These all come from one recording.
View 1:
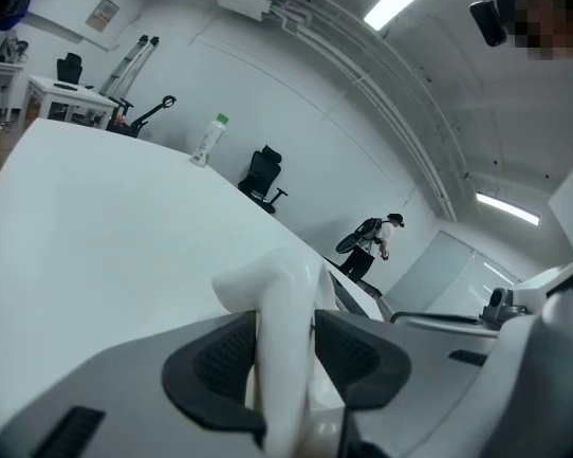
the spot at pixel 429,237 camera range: 3.58m.
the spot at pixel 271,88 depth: 1.98m.
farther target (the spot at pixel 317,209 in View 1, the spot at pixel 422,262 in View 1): The spot at pixel 422,262 in View 1.
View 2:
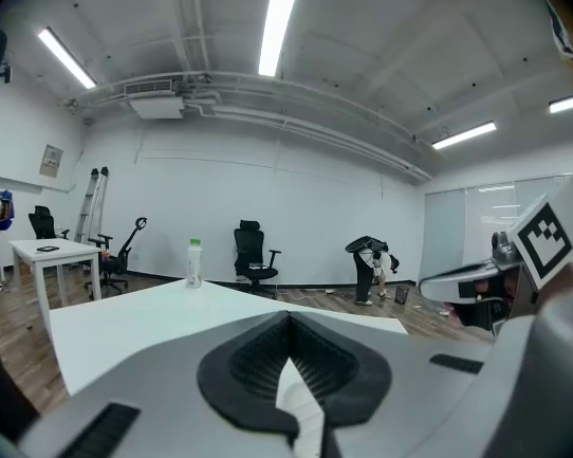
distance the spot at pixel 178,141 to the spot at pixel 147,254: 2.03m.
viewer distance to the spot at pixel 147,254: 2.17m.
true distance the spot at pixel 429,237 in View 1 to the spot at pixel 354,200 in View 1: 2.90m.
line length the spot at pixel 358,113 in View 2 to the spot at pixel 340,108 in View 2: 0.41m.
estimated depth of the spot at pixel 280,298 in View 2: 2.35m.
